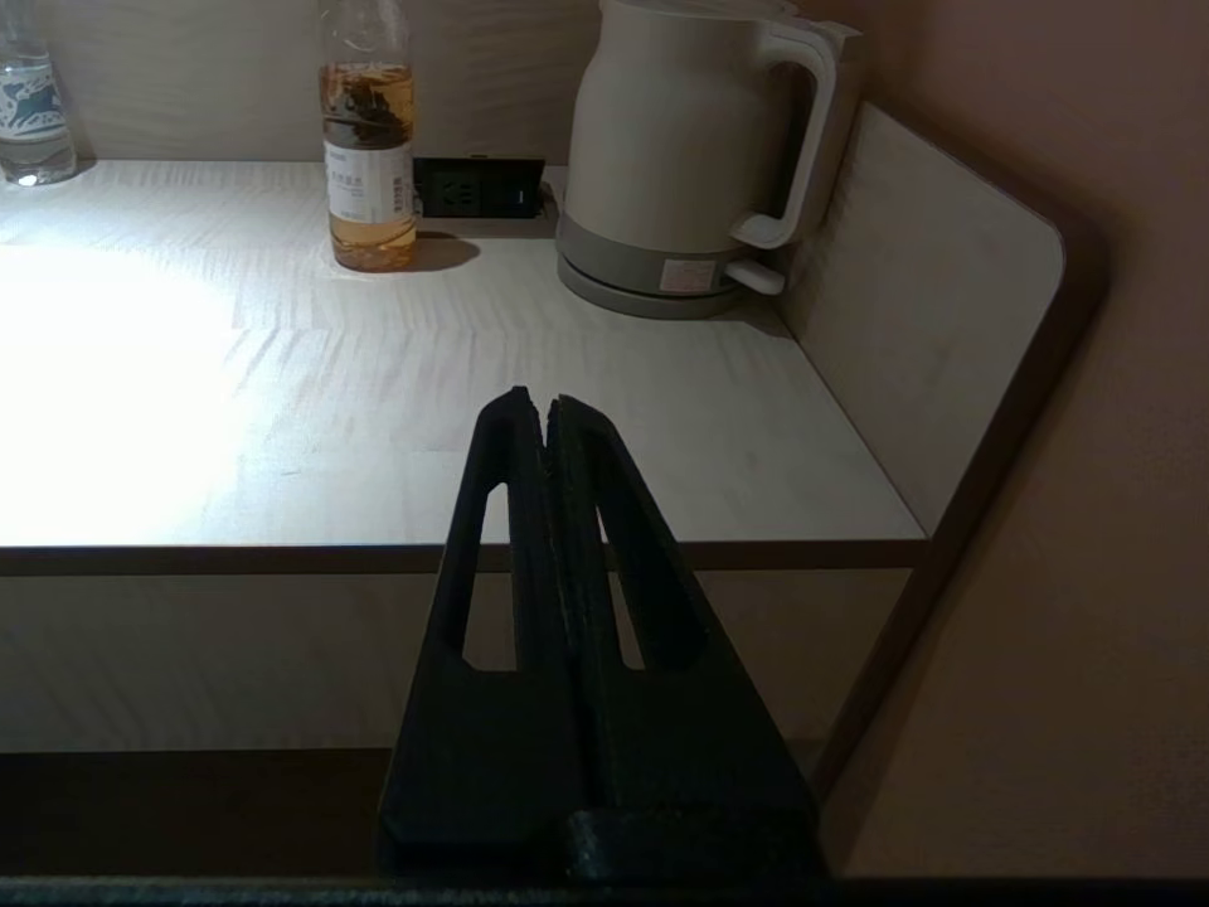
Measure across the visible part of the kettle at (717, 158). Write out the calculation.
True size ≈ 16.8 cm
Edges: (572, 137), (833, 176)
Size in pixels = √((833 − 572)² + (176 − 137)²) = 264 px
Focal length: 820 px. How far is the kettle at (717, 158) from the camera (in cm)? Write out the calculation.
Distance from the camera = focal length × true size ÷ size in pixels = 820 × 16.8 ÷ 264 = 52.2 cm
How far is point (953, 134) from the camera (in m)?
0.403
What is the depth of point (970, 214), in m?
0.365
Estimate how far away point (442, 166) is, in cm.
68.1
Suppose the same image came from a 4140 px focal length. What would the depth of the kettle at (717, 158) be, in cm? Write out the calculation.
Distance from the camera = focal length × true size ÷ size in pixels = 4140 × 16.8 ÷ 264 = 263.5 cm
